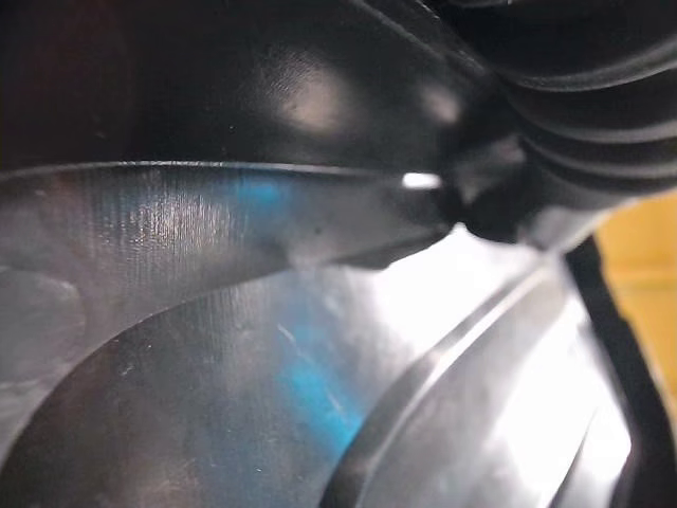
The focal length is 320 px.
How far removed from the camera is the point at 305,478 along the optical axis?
7.8cm

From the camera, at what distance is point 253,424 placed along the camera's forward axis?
0.07 m

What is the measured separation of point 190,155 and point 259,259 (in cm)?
2.7

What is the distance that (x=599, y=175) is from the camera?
62 mm

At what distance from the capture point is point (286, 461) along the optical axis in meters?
0.08

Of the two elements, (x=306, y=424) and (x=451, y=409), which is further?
(x=451, y=409)

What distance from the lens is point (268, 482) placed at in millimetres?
73

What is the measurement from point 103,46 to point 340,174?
5.2 centimetres

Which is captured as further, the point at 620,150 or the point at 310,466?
the point at 310,466

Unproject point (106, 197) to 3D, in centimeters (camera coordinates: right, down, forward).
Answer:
(-4.6, -1.3, 6.1)

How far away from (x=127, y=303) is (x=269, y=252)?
1.21 inches

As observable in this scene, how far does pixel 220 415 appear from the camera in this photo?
71 mm

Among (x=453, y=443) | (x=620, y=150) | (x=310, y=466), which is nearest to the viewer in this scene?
(x=620, y=150)

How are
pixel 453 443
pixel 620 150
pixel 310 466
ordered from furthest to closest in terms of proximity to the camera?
1. pixel 453 443
2. pixel 310 466
3. pixel 620 150

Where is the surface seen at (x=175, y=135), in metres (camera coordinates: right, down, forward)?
(-0.034, -0.025, 0.062)

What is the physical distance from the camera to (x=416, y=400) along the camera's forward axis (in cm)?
10.0

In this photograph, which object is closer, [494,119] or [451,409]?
[494,119]

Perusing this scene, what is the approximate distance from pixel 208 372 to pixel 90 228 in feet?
0.12

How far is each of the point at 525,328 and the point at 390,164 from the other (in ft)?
0.32

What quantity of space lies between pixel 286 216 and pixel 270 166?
0.01m

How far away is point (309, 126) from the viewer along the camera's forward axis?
2.83 inches

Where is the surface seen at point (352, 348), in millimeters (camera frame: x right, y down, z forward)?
(2, 24, 90)

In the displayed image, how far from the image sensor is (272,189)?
7.8cm
